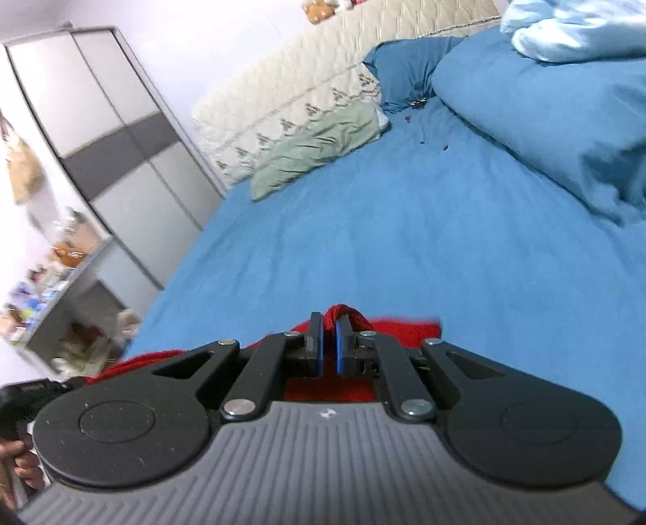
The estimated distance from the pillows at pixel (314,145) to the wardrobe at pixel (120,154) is 1.05 m.
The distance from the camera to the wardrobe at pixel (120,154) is 1.25 m.
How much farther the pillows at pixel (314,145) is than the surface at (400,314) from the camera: 0.72 m.
